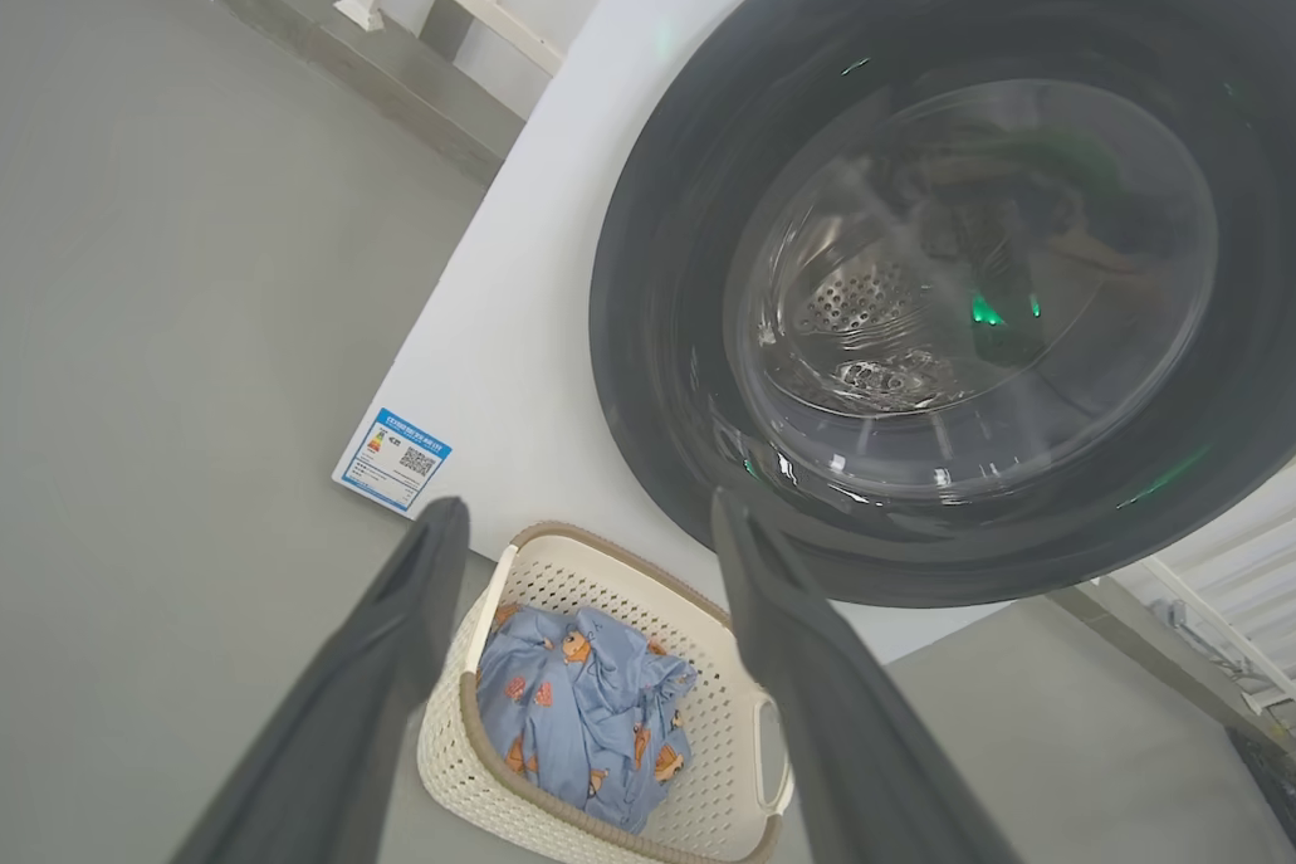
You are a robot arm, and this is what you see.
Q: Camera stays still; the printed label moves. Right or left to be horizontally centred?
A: right
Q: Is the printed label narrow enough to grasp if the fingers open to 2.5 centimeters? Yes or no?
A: no
